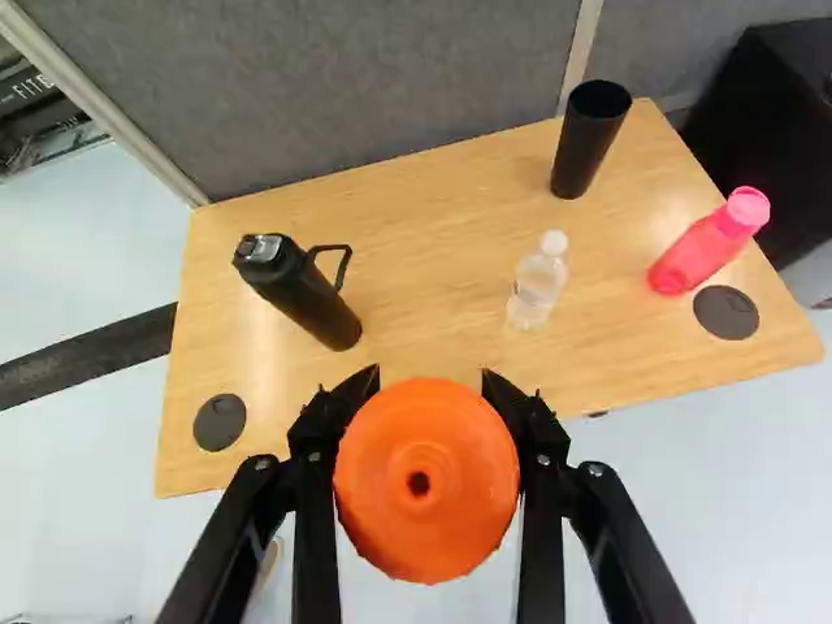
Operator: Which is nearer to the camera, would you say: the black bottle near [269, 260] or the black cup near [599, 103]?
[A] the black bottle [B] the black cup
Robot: [A]
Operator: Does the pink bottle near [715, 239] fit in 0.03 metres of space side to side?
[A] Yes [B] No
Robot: [B]
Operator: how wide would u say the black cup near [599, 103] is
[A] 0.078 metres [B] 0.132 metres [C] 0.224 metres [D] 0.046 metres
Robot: [A]
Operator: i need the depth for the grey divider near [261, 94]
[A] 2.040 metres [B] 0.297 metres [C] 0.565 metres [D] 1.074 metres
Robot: [C]
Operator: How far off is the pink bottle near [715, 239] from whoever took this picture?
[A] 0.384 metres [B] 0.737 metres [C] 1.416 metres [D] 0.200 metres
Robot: [A]
